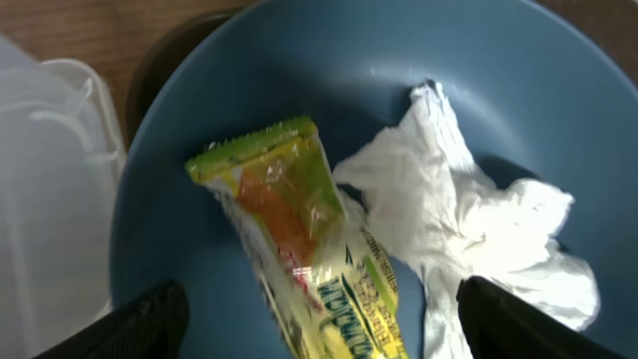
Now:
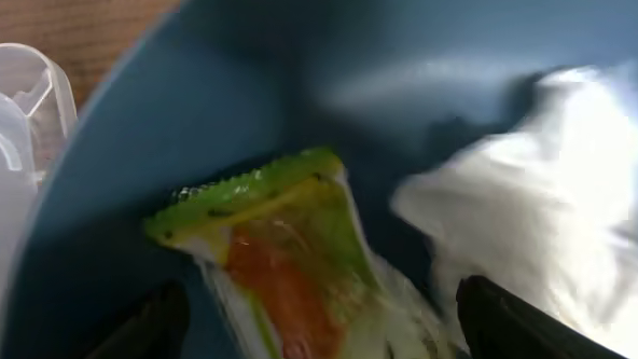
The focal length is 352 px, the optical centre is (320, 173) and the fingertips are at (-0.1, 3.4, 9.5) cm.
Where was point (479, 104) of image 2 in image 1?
[379, 101]
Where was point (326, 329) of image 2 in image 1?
[306, 241]
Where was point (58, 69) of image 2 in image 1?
[101, 79]
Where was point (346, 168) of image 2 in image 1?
[318, 131]
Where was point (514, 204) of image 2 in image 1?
[408, 168]
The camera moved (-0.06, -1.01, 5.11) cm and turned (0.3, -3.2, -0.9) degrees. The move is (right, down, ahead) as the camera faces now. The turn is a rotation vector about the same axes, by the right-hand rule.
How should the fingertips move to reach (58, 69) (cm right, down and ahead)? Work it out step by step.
Match in image 1: (101, 79)
Lens distortion: small
Without the rotation = (101, 79) rotated by (-0.3, 3.2, 0.9) degrees = (129, 81)
Parallax in x = 129 − 58 = 71 px
Pixels from centre = 129 − 320 = -191 px
Depth = (focal length × move right − pixels from centre × move ahead) / parallax = (352 × (-0.06) − (-191) × 5.11) / 71 = (-21.12 − (-976.01)) / 71 = 954.89 / 71 = 13.4 cm
Right of the camera ≈ -10.1 cm
Down from the camera ≈ -4.0 cm
Offset = (right, down, depth) − fingertips = (-10.1, -4.0, 13.4) − (-0.1, 3.4, 9.5) = (-10.0, -7.4, 3.9) cm
Between the fingers? no
